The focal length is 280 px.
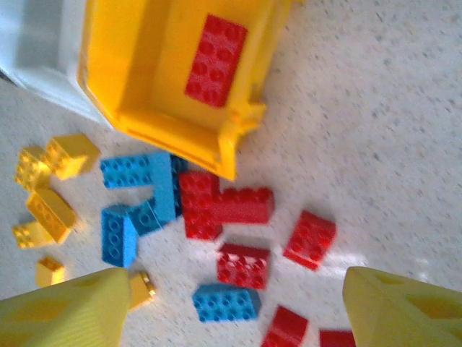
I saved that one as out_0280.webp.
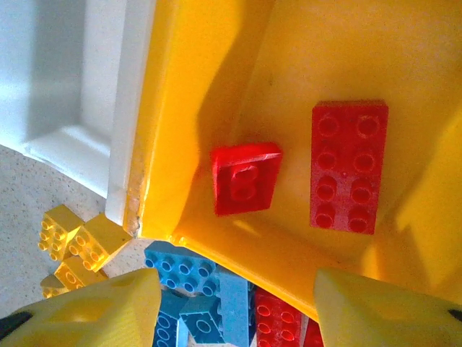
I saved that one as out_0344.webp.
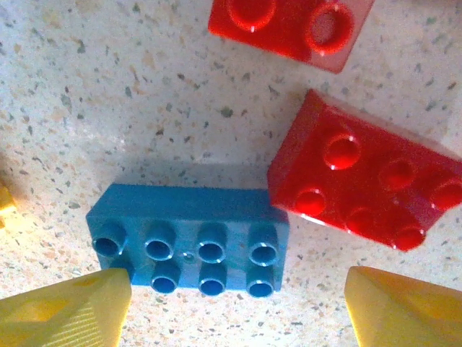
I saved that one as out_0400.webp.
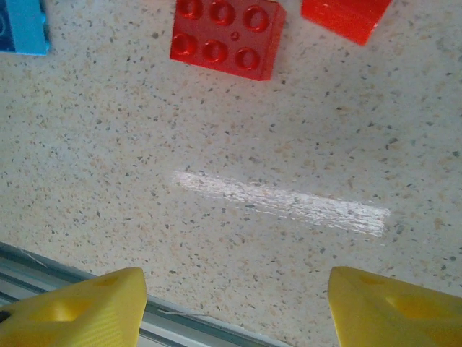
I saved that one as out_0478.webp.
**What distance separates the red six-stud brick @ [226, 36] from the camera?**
~12.4 centimeters

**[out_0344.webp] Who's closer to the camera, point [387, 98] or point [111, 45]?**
Point [387, 98]

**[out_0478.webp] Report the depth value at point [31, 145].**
~22.1 centimeters

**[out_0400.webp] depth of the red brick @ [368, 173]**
~7.3 centimeters

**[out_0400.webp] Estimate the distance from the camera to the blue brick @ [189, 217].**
~8.7 centimeters

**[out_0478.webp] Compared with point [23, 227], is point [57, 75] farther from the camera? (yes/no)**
No

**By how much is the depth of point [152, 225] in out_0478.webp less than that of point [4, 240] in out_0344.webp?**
15.2 centimeters

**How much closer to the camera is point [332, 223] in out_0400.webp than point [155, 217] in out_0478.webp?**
11.7 centimeters

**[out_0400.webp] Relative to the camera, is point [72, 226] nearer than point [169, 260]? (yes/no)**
No

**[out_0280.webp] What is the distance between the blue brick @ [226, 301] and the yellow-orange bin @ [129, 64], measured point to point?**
~22.8 centimeters

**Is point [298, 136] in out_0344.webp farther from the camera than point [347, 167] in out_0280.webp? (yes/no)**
No

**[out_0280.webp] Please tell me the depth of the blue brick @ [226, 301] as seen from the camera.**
~27.1 centimeters

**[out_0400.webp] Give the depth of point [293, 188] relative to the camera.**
~7.8 centimeters

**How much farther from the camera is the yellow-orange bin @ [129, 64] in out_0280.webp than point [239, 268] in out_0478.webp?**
3.6 centimeters

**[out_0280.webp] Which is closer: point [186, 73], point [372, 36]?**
Point [372, 36]

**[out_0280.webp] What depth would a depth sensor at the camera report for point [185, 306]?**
~31.7 centimeters

